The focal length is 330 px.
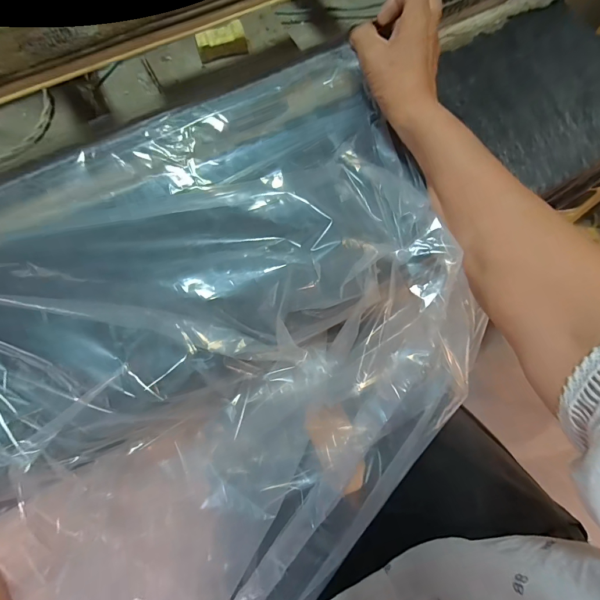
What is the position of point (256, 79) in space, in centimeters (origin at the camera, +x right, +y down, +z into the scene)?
(-4.2, -21.6, 32.6)

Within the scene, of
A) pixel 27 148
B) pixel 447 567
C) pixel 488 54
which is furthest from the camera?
pixel 488 54

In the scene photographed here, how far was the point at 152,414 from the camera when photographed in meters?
0.276

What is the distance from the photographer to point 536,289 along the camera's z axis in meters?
0.247

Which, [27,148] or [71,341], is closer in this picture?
[71,341]

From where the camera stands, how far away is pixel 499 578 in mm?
244

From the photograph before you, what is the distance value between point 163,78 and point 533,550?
1.713 ft

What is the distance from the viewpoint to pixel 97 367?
10.45 inches

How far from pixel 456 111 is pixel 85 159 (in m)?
0.372

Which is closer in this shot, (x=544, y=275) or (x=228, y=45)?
(x=544, y=275)

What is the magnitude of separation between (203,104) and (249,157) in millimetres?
64

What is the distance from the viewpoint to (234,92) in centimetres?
32.1

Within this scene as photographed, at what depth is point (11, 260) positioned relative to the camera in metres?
0.274

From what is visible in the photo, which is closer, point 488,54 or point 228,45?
point 228,45

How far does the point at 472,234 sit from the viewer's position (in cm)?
27.4

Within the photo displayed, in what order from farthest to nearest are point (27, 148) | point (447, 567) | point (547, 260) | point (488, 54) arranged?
point (488, 54) → point (27, 148) → point (447, 567) → point (547, 260)

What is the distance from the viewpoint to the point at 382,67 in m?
0.299

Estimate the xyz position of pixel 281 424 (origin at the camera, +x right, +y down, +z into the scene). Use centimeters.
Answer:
(-1.8, 12.2, 32.6)

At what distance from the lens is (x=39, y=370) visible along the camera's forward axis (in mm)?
259

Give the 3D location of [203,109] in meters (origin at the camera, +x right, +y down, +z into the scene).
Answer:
(-0.091, -0.180, 0.315)

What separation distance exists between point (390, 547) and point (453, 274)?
1.083ft

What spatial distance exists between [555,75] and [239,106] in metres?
0.349

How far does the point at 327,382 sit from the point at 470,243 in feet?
0.609
